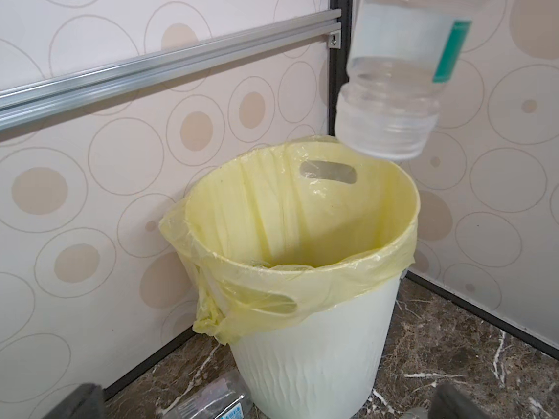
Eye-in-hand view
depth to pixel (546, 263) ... 54 cm
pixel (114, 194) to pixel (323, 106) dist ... 44 cm
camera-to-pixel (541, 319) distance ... 59 cm
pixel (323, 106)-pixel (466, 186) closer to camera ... pixel (466, 186)
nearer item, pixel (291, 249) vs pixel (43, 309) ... pixel (43, 309)
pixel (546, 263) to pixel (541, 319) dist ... 11 cm
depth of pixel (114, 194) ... 46 cm
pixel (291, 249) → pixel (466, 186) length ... 32 cm
